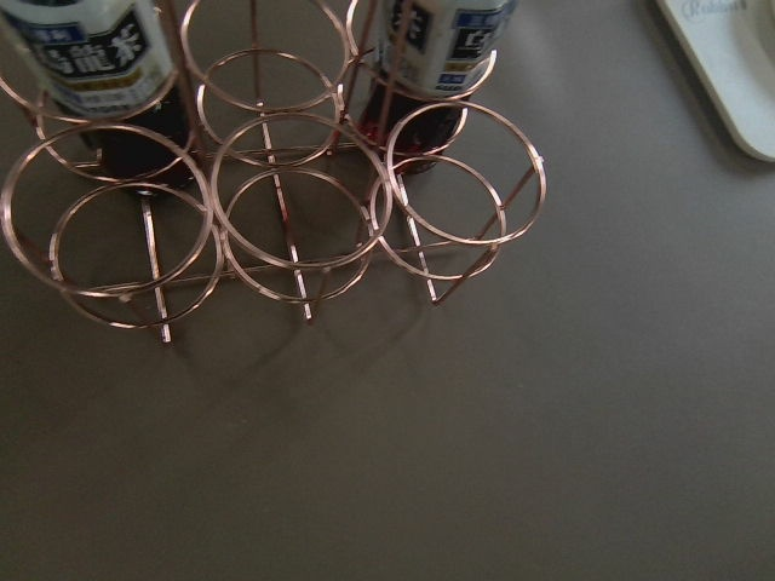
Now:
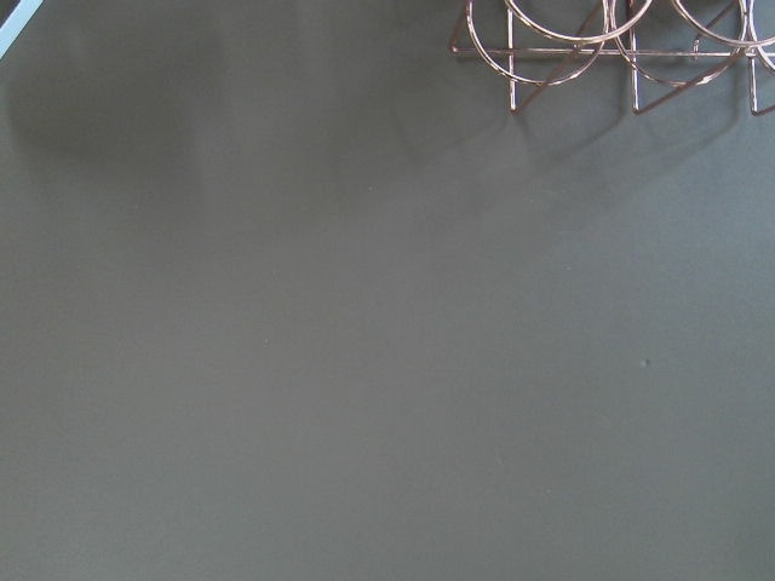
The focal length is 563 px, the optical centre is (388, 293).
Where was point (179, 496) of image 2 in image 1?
out of view
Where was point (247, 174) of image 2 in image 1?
out of view
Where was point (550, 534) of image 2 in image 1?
out of view
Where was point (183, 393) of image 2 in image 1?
out of view
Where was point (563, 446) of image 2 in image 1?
out of view
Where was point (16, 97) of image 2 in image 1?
out of view
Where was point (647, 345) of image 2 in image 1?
out of view
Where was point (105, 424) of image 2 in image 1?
out of view
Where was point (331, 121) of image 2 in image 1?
out of view
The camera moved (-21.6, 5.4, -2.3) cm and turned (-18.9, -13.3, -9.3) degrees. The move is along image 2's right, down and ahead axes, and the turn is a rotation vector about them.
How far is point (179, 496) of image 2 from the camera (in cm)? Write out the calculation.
In image 1: out of view, so can't triangulate
Estimated depth ≈ 37.9 cm
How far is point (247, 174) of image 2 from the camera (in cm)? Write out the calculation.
In image 1: out of view, so can't triangulate
Estimated depth ≈ 38.1 cm
